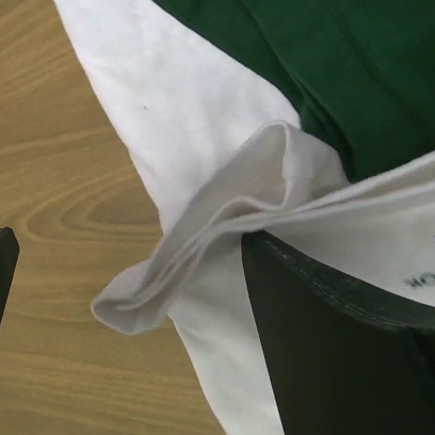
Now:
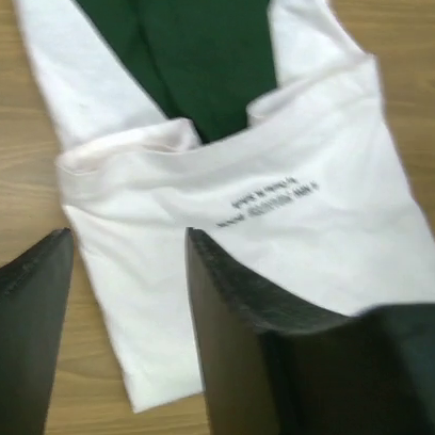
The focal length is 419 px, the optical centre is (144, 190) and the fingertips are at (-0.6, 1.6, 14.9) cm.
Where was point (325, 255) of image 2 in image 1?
out of view
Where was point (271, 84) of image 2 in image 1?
out of view
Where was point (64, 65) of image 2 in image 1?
[112, 56]
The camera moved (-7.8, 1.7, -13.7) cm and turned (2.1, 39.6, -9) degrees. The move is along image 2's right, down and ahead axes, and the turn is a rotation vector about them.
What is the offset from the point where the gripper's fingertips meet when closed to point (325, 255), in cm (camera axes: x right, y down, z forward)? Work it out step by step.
In image 1: out of view, so can't triangulate
Depth by eye ≈ 31.0 cm
Right of the camera = (x - centre x) × depth / focal length = (325 - 144) × 31.0 / 419 = 13.4 cm
Down from the camera = (y - centre y) × depth / focal length = (255 - 190) × 31.0 / 419 = 4.8 cm
From the fingertips = (right, down, depth) - fingertips = (13.4, 4.8, 31.0) - (-0.6, 1.6, 14.9) = (14.0, 3.2, 16.1) cm
Would the fingertips close on that exact spot? no
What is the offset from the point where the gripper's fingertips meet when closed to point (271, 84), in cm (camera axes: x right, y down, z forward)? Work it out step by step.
In image 1: out of view, so can't triangulate
Depth by eye ≈ 30.7 cm
Right of the camera = (x - centre x) × depth / focal length = (271 - 144) × 30.7 / 419 = 9.3 cm
Down from the camera = (y - centre y) × depth / focal length = (84 - 190) × 30.7 / 419 = -7.8 cm
From the fingertips = (right, down, depth) - fingertips = (9.3, -7.8, 30.7) - (-0.6, 1.6, 14.9) = (9.9, -9.4, 15.8) cm
Would the fingertips close on that exact spot? no
